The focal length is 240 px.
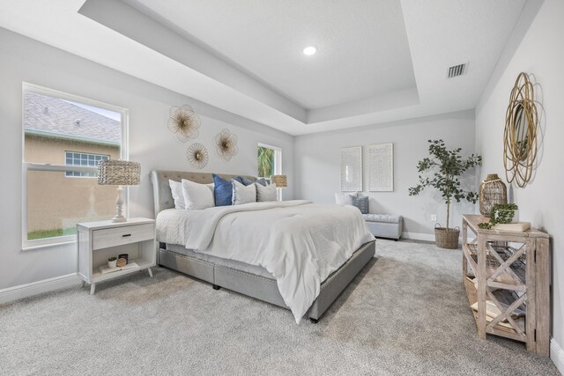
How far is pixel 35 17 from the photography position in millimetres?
2016

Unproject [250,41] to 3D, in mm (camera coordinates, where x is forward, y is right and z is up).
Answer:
(2834, -364, 1702)

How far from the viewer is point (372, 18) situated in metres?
2.45

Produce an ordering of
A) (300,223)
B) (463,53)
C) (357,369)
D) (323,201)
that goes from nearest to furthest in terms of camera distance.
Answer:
(357,369)
(300,223)
(463,53)
(323,201)

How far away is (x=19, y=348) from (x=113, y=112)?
2.44 m

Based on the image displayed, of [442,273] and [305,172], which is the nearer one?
[442,273]

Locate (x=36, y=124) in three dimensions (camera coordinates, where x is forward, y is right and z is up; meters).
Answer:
(2.42, -2.43, 0.63)

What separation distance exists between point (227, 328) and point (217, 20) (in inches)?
111

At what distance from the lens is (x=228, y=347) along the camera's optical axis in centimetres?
157

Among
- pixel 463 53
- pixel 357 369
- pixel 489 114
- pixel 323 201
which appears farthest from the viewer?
pixel 323 201

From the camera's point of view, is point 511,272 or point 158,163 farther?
point 158,163

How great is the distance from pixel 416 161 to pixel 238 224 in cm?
413

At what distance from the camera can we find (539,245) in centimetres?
147

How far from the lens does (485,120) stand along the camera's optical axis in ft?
11.3

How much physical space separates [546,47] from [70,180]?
167 inches

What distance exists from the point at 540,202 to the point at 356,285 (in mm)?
1600

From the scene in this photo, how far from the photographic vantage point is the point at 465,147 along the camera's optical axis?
4.40 meters

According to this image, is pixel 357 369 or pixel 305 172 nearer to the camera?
pixel 357 369

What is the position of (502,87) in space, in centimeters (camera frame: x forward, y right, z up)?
(255, 231, 105)

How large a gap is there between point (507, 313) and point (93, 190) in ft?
12.8

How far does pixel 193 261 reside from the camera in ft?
8.65

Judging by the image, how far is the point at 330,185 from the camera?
19.5 ft

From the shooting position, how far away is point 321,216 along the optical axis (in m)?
2.49
